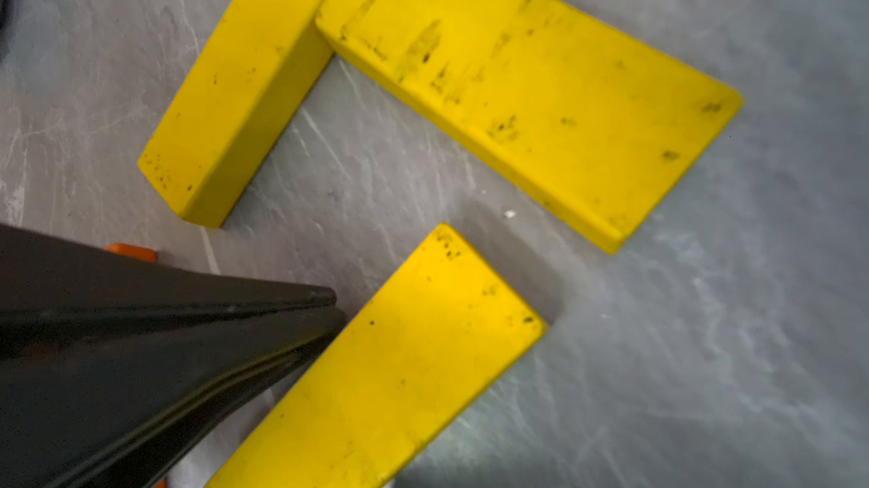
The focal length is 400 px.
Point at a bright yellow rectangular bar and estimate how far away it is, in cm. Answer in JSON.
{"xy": [266, 53], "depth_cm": 11.0}
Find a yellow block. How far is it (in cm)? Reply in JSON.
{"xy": [446, 325], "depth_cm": 8.3}
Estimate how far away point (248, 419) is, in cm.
11.9
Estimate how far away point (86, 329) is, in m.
0.062
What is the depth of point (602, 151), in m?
0.074
